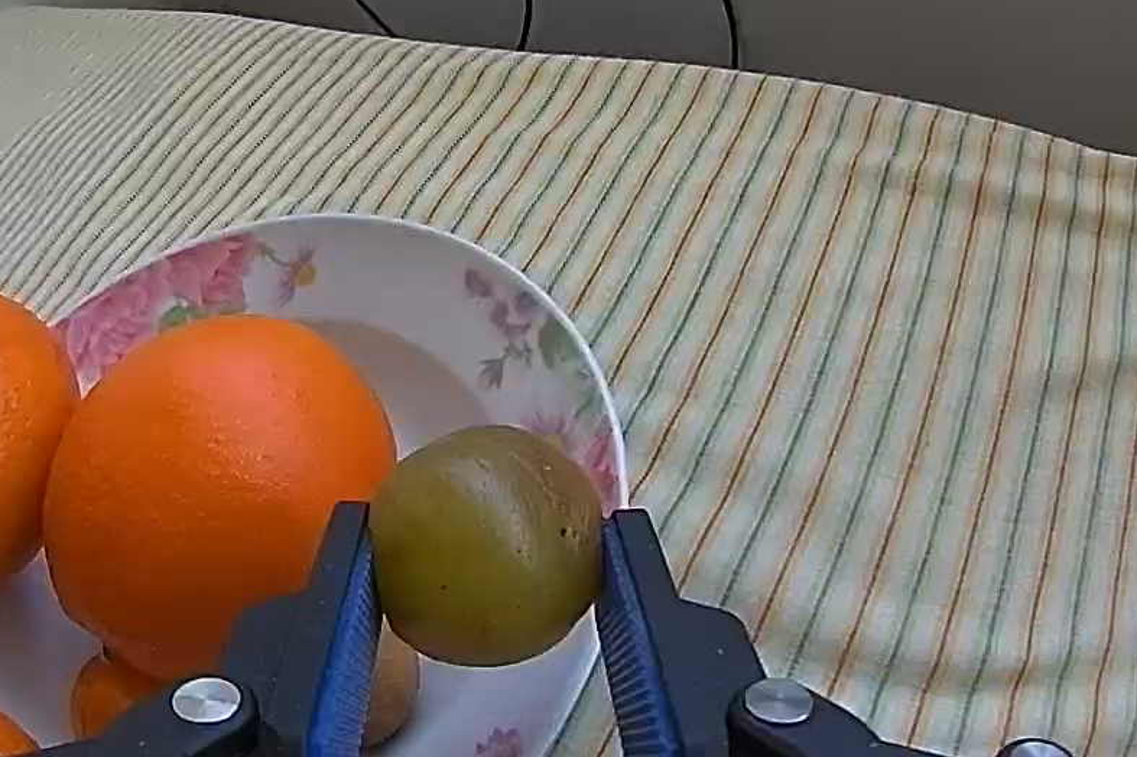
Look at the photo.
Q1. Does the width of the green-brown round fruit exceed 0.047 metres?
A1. nope

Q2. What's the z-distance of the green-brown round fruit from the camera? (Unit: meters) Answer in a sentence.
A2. Looking through the camera, the green-brown round fruit is about 0.101 metres away.

